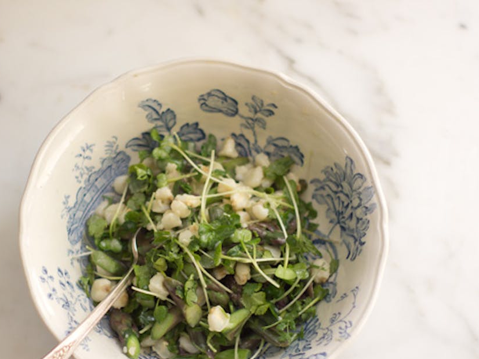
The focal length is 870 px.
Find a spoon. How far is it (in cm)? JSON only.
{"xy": [60, 351], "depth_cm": 48.0}
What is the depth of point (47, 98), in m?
0.596
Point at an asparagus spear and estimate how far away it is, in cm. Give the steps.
Pixel: (124, 332)
Edges: (114, 308), (137, 358)
Size in pixels = √((137 - 114)² + (358 - 308)²) = 55 px
Physical size ≈ 3.3 cm
Distance from the camera = focal length × physical size / size in pixels = 870 × 3.3 / 55 = 52.2 cm
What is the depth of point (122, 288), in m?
0.525
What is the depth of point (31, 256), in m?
0.502
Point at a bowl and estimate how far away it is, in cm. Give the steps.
Pixel: (253, 132)
Edges: (25, 191), (387, 235)
Size in pixels = √((387 - 25)² + (235 - 191)²) = 365 px
Physical size ≈ 22.0 cm
Distance from the camera = focal length × physical size / size in pixels = 870 × 22.0 / 365 = 52.4 cm
